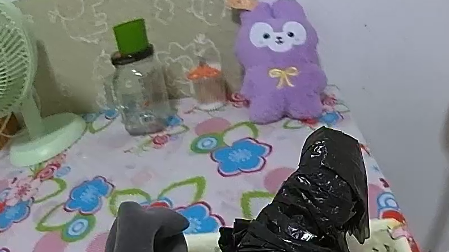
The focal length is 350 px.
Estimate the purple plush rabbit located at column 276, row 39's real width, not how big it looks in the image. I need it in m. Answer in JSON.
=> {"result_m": 0.123}
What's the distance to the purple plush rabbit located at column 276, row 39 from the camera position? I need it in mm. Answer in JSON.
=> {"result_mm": 522}
